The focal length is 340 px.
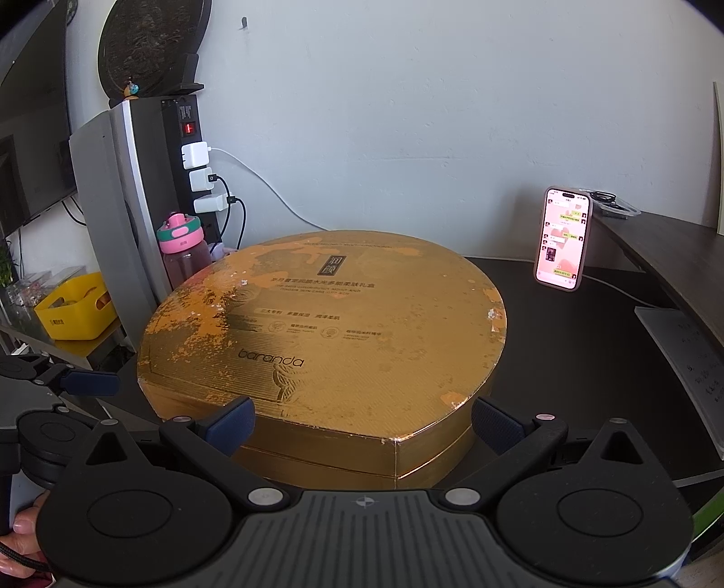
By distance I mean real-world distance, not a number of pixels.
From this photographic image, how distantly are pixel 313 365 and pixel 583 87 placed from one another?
0.615 meters

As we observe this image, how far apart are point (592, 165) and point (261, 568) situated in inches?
26.37

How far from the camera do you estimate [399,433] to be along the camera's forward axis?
7.48 inches

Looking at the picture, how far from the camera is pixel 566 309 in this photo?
0.435 metres

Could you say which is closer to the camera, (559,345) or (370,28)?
(559,345)

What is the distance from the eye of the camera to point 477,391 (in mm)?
211

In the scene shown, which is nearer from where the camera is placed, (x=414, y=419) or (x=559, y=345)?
(x=414, y=419)

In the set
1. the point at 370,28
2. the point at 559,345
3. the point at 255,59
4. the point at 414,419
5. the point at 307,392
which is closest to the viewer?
the point at 414,419

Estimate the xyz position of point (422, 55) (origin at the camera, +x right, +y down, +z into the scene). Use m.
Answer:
(0.095, -0.442, 0.437)

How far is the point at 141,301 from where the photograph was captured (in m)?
0.588

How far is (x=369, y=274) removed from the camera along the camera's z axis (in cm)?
35.2

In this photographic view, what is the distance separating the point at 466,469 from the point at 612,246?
0.545 m

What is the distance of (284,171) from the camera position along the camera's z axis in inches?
24.01

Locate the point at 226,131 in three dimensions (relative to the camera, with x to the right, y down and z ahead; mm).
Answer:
(-292, -384, 580)

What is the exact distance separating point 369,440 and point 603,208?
476mm

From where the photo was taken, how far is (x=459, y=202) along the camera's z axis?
1.865 ft

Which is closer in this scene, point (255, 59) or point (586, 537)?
point (586, 537)

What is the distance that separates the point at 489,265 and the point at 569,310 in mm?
179

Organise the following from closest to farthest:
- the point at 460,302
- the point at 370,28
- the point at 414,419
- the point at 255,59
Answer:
1. the point at 414,419
2. the point at 460,302
3. the point at 370,28
4. the point at 255,59

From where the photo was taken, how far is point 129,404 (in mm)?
344

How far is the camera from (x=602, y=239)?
20.33 inches

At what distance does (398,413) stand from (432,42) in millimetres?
573

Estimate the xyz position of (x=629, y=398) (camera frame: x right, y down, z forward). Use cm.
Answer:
(29.0, 9.1, 27.8)
